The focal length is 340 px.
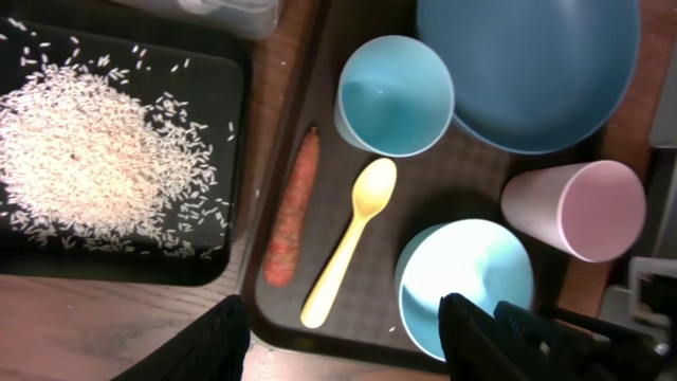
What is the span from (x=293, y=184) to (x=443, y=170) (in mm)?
140

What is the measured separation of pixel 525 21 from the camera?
0.318 meters

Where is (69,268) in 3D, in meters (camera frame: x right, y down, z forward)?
(-0.203, 0.058, 0.254)

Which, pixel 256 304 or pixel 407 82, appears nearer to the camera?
pixel 407 82

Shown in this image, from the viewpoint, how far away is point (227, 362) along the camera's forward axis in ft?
0.280

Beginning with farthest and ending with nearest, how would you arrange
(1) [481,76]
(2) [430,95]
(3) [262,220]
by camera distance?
(1) [481,76] → (3) [262,220] → (2) [430,95]

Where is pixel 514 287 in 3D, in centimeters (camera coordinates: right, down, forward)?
(14.9, 8.3, 29.3)

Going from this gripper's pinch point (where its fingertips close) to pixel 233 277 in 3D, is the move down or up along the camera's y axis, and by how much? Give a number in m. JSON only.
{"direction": "down", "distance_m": 0.040}

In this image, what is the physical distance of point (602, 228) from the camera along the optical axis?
254mm

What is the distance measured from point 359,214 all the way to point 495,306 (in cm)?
14.9

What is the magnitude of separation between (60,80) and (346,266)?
26.6 cm

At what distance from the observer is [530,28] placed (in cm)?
31.9

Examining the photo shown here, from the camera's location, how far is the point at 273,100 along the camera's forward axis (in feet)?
0.945

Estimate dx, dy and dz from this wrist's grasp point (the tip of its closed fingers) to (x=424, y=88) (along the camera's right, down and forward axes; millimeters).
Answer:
(62, -108, 154)

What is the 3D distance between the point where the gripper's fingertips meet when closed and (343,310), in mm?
225

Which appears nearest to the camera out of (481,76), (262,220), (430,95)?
(430,95)

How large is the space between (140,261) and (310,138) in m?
0.169

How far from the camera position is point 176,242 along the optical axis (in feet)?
0.918

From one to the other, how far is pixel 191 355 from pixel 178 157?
238mm

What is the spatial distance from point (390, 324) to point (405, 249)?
0.238 ft

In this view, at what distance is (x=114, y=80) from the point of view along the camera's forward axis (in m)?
0.263

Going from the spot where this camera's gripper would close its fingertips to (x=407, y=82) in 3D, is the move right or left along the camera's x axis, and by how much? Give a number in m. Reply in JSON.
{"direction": "right", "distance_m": 0.052}

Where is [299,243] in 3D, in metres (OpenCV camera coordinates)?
(-0.033, 0.043, 0.280)

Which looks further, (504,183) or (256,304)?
(504,183)

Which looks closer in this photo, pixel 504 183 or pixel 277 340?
pixel 277 340

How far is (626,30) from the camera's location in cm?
29.2

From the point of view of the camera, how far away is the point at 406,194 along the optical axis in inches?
12.29
